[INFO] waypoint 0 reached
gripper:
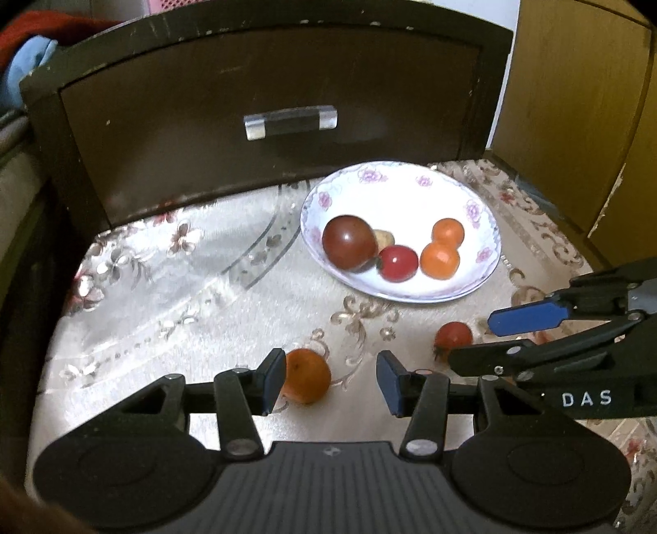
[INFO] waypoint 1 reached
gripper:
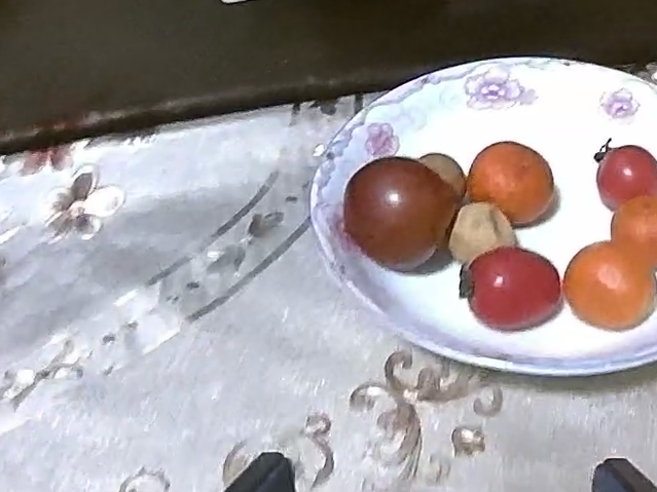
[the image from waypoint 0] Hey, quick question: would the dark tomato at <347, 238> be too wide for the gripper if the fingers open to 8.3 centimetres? No
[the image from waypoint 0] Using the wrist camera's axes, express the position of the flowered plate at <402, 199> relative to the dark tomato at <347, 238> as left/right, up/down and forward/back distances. Right 6.3 centimetres, up 5.6 centimetres, forward 8.7 centimetres
